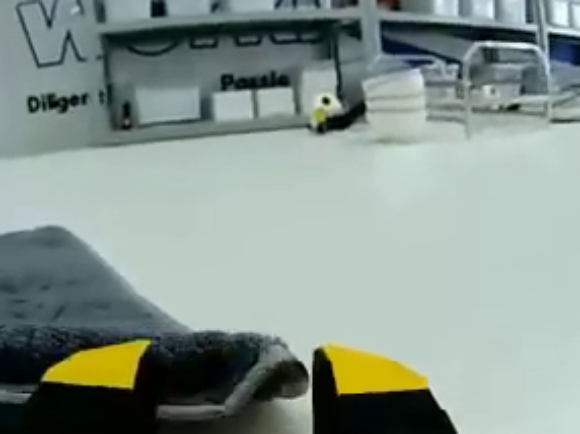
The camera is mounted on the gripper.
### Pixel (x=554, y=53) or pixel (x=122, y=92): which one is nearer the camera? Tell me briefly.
Closer: pixel (x=122, y=92)

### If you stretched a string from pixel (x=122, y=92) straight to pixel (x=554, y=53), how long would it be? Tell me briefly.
approx 378 centimeters

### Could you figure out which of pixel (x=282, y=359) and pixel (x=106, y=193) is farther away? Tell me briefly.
Pixel (x=106, y=193) is further away.

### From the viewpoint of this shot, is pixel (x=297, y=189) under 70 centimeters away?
Yes

